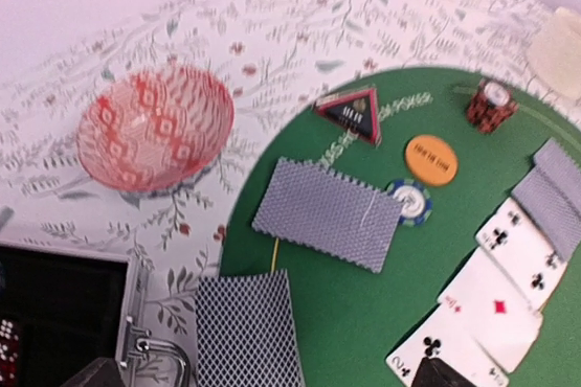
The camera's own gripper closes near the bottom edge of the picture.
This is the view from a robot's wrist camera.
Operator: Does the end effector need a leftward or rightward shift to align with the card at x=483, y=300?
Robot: right
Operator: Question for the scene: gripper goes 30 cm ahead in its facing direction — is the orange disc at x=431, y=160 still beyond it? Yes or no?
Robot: no
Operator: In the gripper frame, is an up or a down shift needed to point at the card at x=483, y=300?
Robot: down
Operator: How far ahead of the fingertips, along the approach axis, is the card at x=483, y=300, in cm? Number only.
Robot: 11.1
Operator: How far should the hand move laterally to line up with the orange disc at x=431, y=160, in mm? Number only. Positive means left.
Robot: -139
